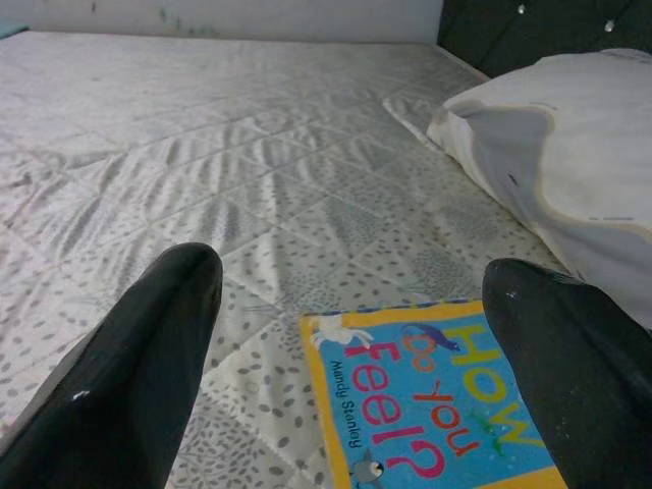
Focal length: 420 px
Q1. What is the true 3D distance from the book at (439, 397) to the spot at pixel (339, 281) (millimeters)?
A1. Roughly 150 mm in a straight line.

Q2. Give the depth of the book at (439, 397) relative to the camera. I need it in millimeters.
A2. Approximately 311 mm.

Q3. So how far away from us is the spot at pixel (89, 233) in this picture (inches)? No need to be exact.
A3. About 18 in.

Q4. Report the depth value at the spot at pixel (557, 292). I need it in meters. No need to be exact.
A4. Looks like 0.08 m.

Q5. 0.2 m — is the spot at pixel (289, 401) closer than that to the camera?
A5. no

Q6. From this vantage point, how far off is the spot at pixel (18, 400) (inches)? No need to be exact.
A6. About 11 in from the camera.

